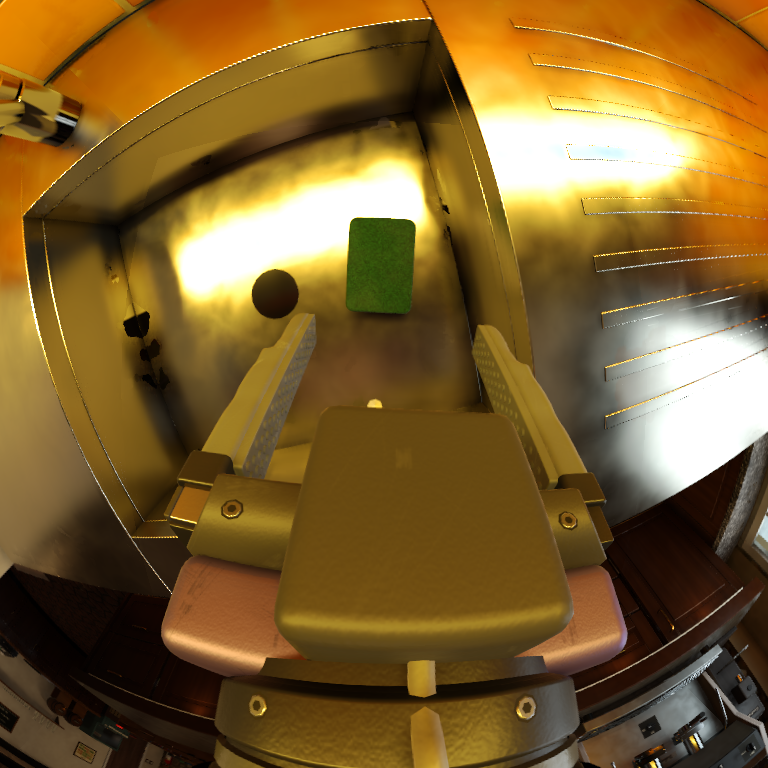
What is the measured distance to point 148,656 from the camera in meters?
1.009

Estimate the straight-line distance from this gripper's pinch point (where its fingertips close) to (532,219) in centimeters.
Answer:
11.8

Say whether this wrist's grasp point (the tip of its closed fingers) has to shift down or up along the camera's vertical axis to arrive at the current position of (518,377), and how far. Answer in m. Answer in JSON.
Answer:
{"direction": "down", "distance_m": 0.023}

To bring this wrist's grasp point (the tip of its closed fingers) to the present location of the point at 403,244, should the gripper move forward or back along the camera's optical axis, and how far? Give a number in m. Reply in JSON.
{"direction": "forward", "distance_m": 0.137}

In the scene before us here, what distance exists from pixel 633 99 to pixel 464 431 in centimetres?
31.5

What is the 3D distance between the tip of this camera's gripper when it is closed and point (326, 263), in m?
0.211

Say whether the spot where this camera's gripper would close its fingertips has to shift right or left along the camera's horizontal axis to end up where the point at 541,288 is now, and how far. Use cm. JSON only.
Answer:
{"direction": "right", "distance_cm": 9.5}

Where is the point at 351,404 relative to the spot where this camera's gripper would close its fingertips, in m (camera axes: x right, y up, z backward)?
(-0.043, -0.049, -0.218)

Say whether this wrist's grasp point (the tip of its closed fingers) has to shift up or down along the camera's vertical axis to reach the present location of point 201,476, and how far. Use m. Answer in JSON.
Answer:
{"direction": "down", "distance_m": 0.048}

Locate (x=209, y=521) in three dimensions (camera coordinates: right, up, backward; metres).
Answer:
(-0.033, -0.026, -0.054)

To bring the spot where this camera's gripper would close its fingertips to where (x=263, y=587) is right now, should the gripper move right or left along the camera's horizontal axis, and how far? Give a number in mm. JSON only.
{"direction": "left", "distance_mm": 25}

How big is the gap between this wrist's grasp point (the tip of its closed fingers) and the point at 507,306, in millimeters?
107

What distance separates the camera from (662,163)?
156 mm

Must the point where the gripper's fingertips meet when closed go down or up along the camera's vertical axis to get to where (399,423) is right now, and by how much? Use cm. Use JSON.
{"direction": "down", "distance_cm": 3.1}

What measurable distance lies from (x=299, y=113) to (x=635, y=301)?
336 mm

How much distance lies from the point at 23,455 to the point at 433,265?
1.810 feet

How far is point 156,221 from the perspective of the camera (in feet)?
1.026

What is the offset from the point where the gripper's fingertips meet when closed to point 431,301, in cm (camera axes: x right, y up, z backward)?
(4.5, 6.3, -18.4)

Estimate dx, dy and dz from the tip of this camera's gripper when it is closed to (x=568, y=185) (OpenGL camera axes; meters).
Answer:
(0.116, 0.106, -0.004)

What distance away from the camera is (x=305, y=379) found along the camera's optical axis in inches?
14.76
